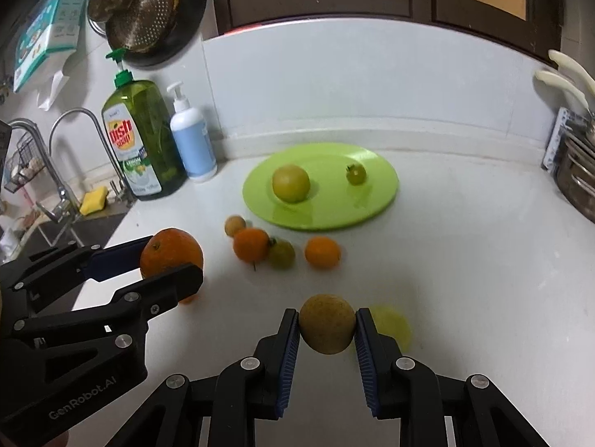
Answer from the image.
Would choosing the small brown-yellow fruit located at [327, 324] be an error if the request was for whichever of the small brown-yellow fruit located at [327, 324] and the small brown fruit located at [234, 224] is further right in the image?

no

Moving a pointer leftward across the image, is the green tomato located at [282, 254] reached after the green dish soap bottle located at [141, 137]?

no

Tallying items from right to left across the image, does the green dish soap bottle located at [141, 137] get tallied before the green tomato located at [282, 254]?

no

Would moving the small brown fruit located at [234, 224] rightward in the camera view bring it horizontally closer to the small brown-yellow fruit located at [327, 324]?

yes

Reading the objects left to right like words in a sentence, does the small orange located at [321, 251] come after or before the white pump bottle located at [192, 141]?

after

